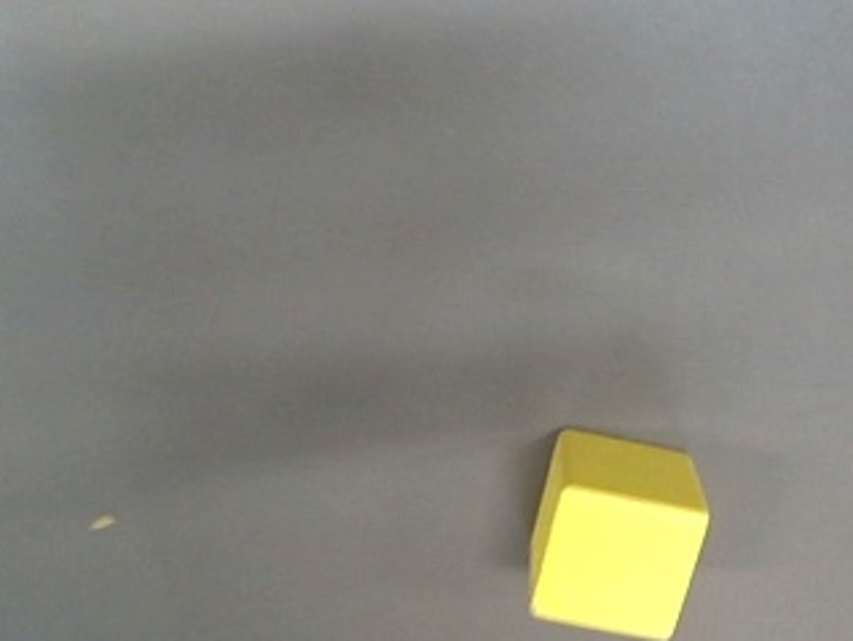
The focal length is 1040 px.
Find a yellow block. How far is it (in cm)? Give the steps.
Pixel: (620, 532)
Opposite edges: (600, 628), (637, 444)
Size in the image = sqrt((637 - 600)^2 + (628 - 444)^2) = 188 px
Actual size ≈ 6.4 cm
Distance = focal length * actual size / size in the image = 1040 * 6.4 / 188 = 35.4 cm
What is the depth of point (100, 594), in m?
0.397
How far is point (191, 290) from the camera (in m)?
0.353
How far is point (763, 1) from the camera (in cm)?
32.0
